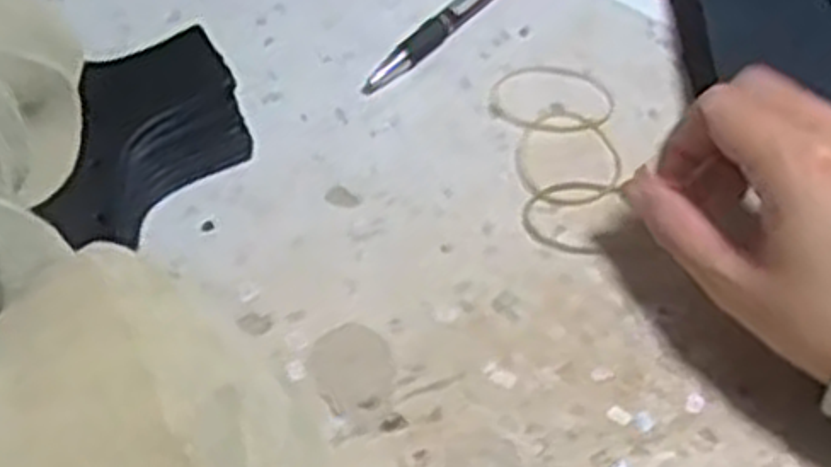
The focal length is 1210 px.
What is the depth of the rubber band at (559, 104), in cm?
49.1
